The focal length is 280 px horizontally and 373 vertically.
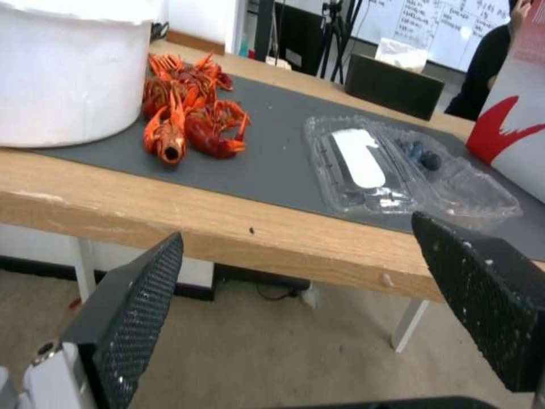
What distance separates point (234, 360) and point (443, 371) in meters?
0.902

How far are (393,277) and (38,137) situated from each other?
31.1 cm

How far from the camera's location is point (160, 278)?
0.318ft

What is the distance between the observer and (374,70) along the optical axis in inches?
27.94

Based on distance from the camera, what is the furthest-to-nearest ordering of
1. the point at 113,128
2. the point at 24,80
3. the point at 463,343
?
the point at 463,343, the point at 113,128, the point at 24,80

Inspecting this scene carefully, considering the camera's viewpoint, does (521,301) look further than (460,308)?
No

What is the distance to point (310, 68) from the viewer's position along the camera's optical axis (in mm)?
2551

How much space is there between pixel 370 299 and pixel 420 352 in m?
0.270

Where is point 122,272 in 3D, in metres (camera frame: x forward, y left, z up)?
(0.088, 0.048, -0.016)

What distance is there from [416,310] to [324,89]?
0.793 meters

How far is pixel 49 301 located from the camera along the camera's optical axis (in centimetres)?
100.7

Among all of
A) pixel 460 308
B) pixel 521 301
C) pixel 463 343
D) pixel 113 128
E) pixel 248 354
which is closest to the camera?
pixel 521 301

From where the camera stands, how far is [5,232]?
101.6cm

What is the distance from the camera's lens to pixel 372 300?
1.385 metres

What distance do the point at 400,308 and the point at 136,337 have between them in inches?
59.94

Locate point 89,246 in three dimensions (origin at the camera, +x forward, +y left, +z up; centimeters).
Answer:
(101.7, 68.2, -11.2)

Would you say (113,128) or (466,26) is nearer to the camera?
(113,128)

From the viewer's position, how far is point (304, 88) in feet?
2.187

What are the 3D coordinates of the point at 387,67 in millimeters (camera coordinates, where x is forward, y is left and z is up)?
(703, -294, 266)

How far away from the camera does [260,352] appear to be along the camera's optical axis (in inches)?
41.22

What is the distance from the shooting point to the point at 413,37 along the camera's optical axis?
104.74 inches

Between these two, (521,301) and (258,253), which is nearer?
(521,301)

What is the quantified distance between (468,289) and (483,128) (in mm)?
585
